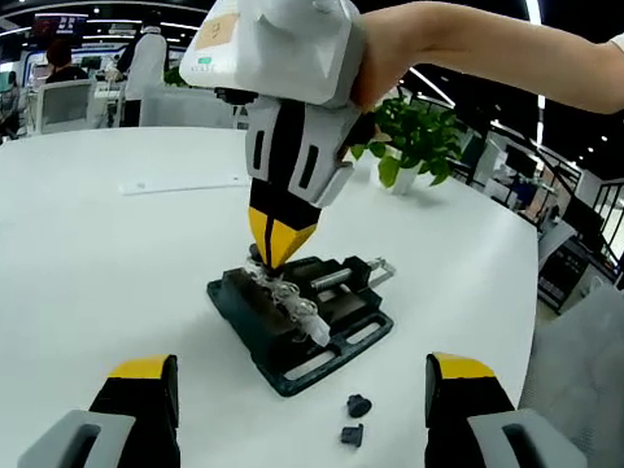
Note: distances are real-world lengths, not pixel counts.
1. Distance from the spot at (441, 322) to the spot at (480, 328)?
3in
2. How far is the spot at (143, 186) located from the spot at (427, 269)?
I'd say 21in.
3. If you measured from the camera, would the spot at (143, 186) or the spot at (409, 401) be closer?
The spot at (409, 401), I think.
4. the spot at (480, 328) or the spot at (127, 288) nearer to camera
The spot at (127, 288).
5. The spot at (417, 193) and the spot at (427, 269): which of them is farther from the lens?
My answer is the spot at (417, 193).
